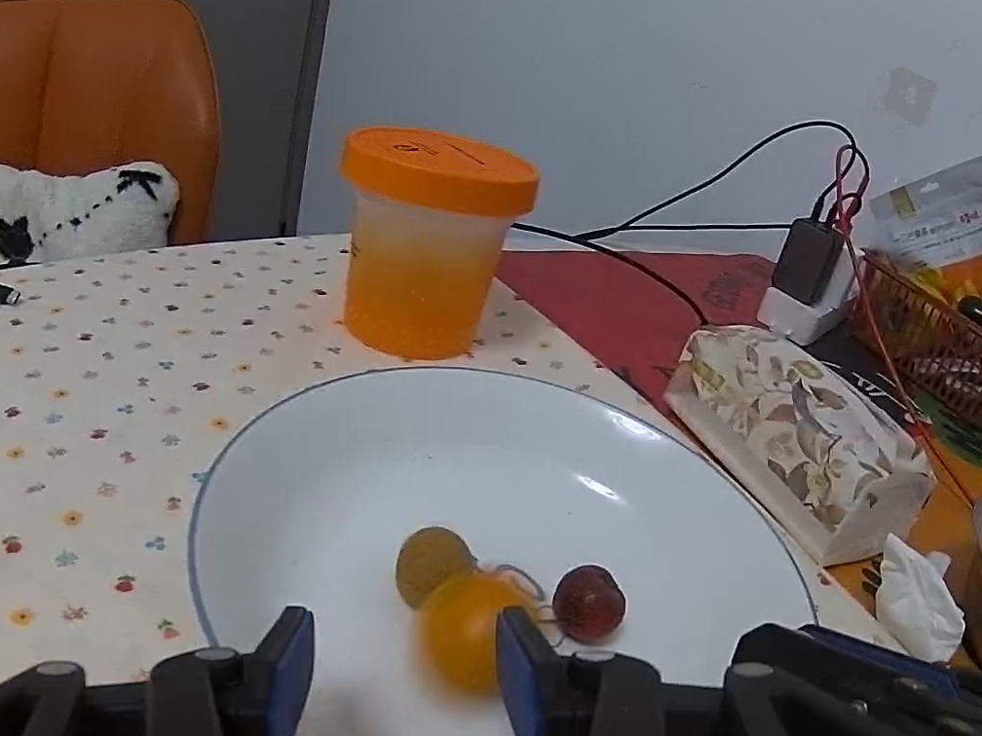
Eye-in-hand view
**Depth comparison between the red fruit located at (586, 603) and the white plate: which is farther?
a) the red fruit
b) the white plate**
b

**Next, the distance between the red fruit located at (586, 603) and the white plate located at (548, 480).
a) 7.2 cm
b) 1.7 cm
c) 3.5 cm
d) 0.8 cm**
a

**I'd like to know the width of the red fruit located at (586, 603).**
2.3 cm

